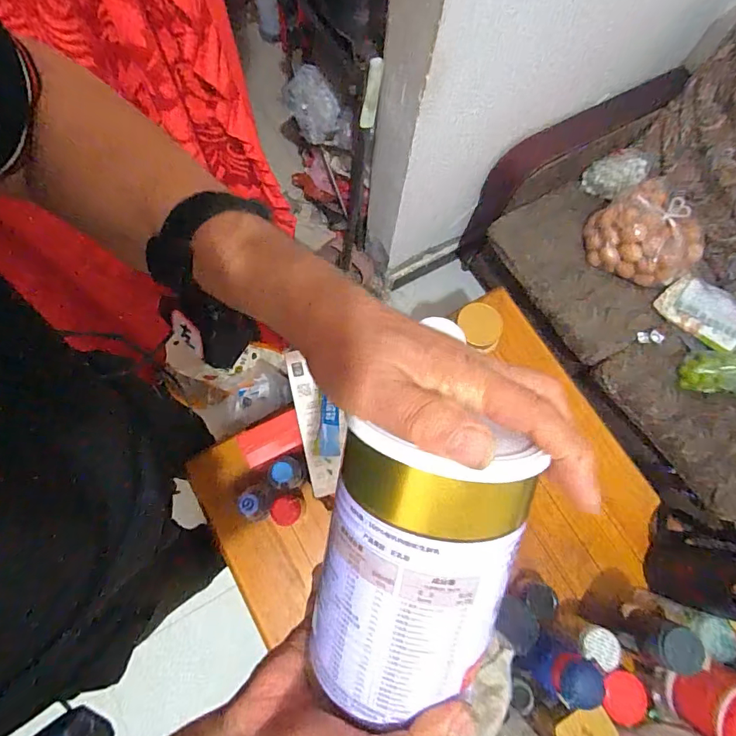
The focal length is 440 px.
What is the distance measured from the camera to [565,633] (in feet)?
2.650

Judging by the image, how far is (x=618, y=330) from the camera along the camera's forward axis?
1.212 meters

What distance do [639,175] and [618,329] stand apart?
0.482 meters

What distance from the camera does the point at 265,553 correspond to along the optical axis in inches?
33.54

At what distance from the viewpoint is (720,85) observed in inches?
43.58

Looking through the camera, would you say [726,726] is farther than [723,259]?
No

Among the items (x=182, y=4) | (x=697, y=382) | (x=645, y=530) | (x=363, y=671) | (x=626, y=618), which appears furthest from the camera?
(x=697, y=382)

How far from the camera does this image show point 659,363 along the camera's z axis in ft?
4.022

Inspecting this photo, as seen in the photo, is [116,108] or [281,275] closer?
[281,275]

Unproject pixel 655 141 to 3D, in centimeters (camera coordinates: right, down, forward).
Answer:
(82.7, -65.4, 127.7)

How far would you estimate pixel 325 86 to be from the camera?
119.3 cm

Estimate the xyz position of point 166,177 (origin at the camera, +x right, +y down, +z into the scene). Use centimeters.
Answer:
(-13.7, -12.9, 29.2)

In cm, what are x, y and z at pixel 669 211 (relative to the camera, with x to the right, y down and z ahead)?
(78.2, -40.6, 115.6)

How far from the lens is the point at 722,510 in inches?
43.79

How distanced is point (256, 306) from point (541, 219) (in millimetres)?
1252

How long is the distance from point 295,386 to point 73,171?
20.29 inches

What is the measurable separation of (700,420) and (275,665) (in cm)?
134.1

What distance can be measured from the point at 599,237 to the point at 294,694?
1300 mm

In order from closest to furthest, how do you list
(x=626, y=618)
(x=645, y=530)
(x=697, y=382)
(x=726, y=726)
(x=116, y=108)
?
1. (x=116, y=108)
2. (x=726, y=726)
3. (x=626, y=618)
4. (x=645, y=530)
5. (x=697, y=382)

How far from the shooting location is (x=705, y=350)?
1217 millimetres

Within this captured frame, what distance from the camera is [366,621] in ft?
0.726

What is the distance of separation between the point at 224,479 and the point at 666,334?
1.208 m

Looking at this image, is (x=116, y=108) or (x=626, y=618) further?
(x=626, y=618)
